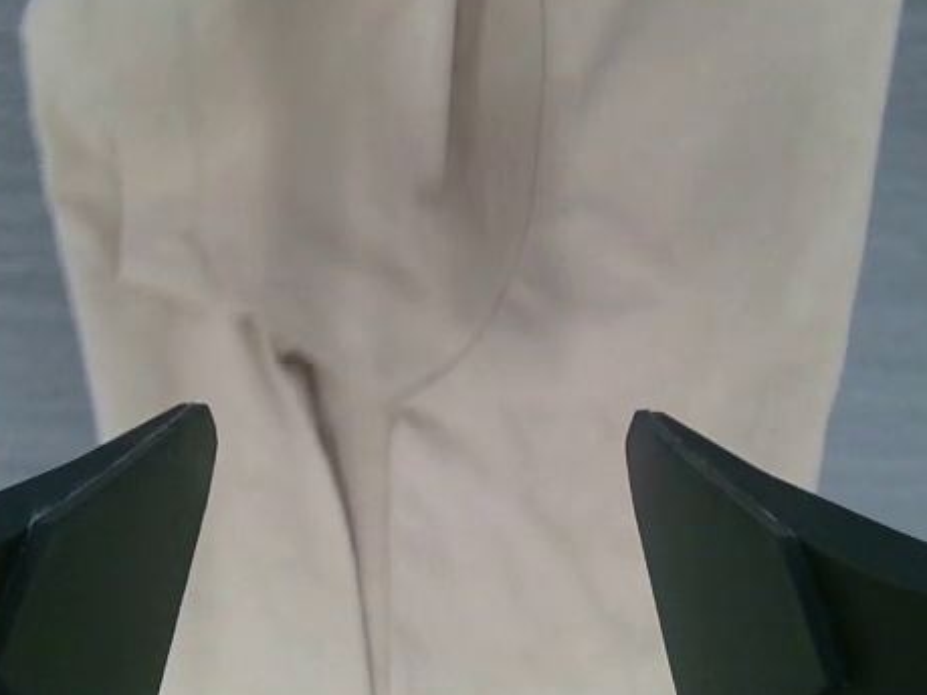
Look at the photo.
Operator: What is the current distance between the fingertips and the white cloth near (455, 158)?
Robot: 99 millimetres
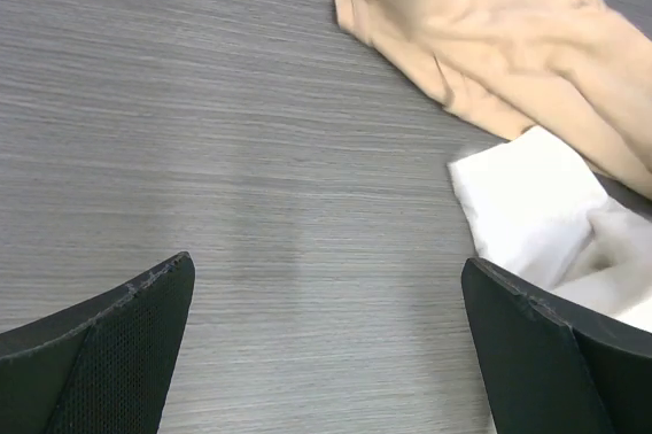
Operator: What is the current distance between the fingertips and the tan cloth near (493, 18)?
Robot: 292 millimetres
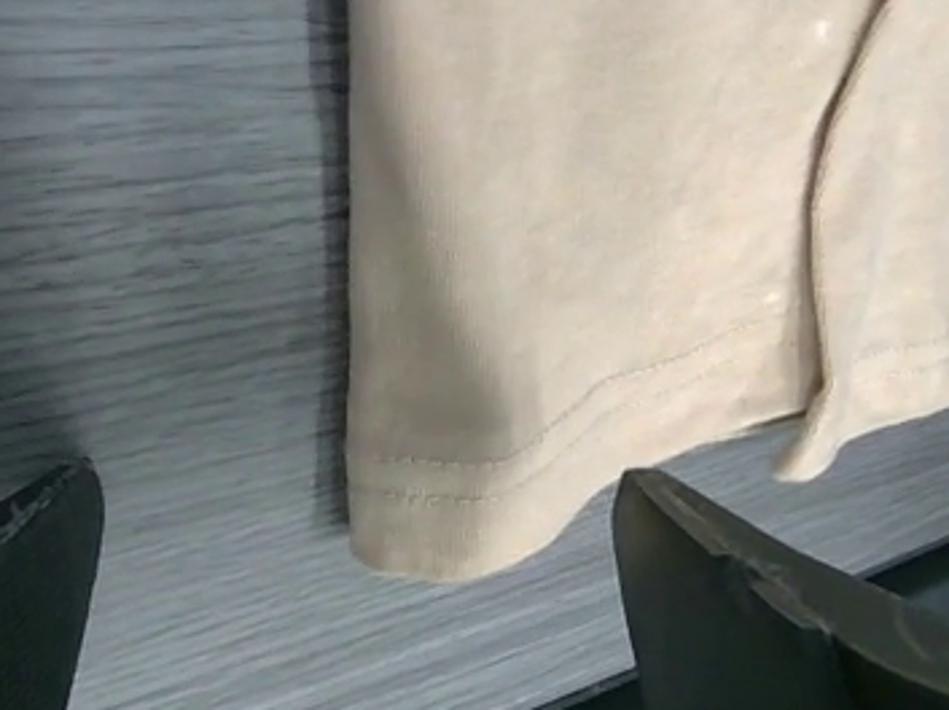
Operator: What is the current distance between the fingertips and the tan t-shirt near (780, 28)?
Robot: 113 millimetres
